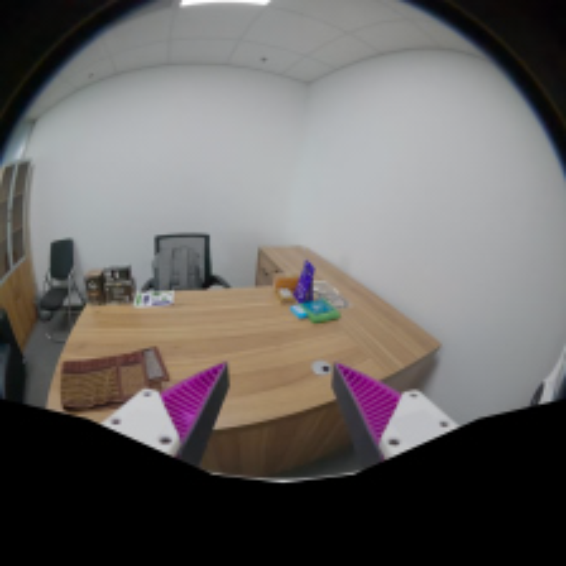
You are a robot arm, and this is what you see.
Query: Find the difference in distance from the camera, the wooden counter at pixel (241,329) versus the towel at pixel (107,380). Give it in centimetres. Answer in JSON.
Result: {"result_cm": 39}
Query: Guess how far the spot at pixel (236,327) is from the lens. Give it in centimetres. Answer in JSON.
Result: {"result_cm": 81}
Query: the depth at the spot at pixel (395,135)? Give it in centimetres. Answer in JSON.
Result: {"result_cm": 101}
